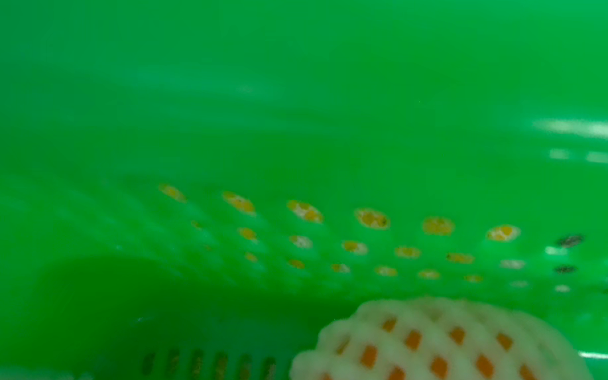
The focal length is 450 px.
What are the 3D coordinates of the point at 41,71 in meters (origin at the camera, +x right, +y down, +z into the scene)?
(-0.023, -0.010, 0.050)

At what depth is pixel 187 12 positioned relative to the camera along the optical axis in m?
0.045

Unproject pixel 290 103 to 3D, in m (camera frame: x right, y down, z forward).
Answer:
(-0.001, -0.007, 0.042)

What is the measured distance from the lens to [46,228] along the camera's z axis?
92 millimetres

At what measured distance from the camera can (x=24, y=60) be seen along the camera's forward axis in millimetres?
50

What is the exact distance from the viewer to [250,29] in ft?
0.141

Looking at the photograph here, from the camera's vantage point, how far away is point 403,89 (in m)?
0.038

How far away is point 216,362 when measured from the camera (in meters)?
0.132

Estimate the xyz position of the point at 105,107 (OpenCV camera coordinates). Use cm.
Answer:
(-1.8, -0.7, 5.0)

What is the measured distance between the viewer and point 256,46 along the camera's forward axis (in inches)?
1.68

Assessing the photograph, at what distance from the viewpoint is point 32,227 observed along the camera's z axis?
92 millimetres

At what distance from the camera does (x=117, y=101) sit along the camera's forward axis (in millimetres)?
49
